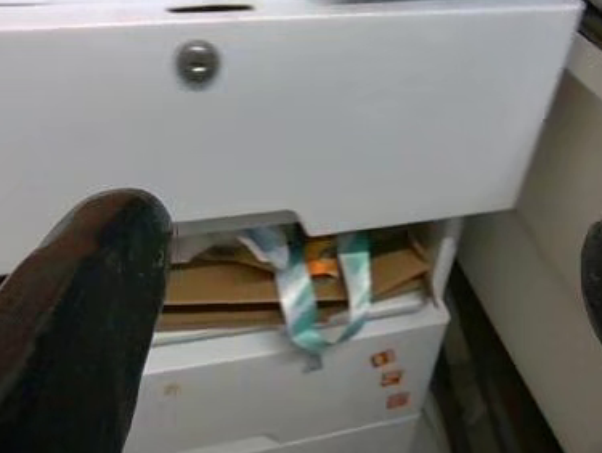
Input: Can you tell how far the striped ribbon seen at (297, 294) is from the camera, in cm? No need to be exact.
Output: Looks like 45 centimetres.
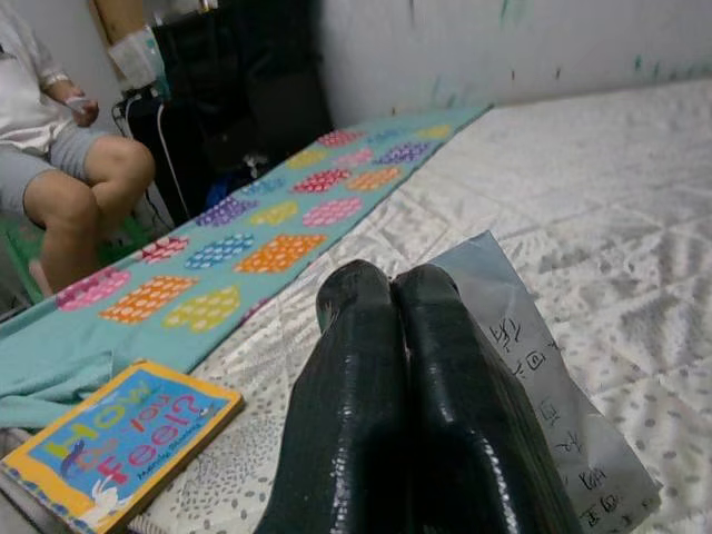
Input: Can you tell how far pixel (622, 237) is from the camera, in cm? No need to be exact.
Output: Looks like 54 centimetres.
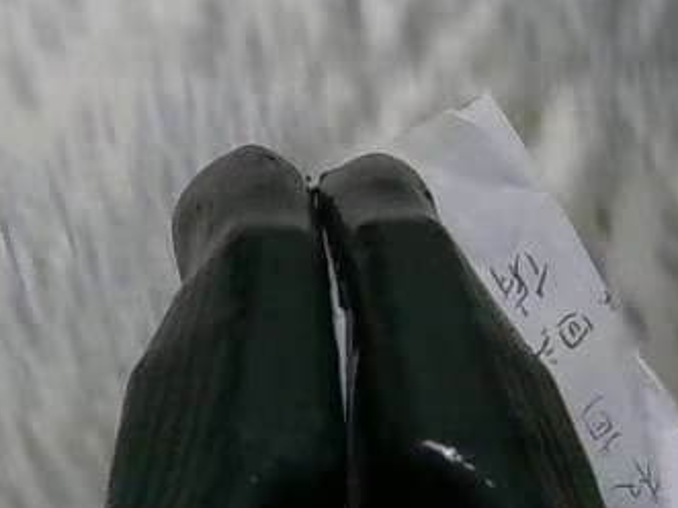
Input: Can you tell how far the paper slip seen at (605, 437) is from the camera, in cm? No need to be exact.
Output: Looks like 12 centimetres.
